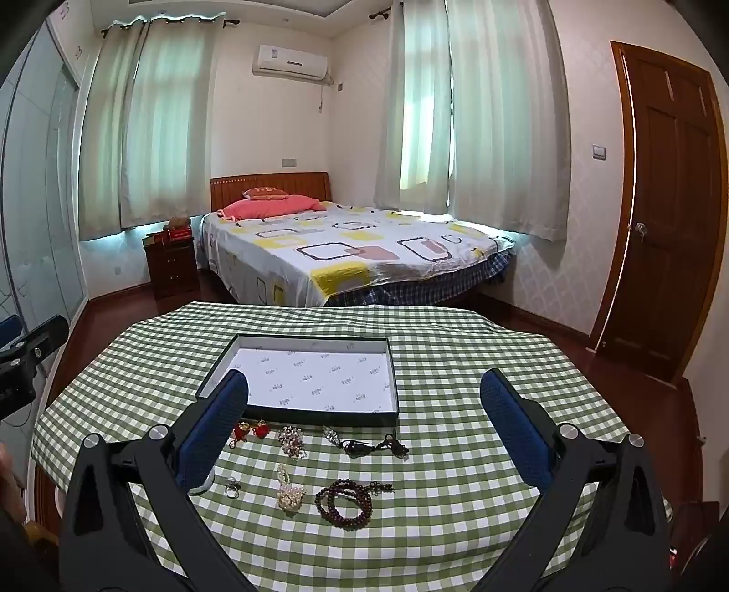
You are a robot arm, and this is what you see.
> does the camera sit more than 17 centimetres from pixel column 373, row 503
Yes.
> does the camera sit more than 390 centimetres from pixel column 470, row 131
No.
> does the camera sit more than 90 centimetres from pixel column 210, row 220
Yes.
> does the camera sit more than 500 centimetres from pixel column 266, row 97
No.
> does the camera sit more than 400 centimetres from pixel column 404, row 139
No.
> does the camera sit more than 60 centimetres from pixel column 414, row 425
No.
